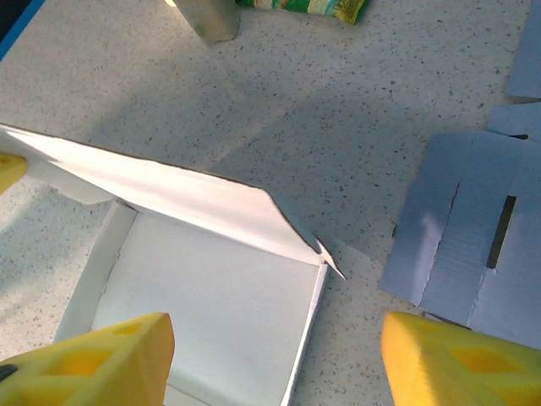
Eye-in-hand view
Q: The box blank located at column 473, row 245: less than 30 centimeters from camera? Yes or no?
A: yes
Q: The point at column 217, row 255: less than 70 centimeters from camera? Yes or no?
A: yes
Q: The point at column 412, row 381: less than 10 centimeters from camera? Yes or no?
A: yes
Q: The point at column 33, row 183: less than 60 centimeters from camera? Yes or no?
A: yes
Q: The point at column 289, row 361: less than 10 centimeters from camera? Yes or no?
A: no
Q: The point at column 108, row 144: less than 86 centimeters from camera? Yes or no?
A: yes
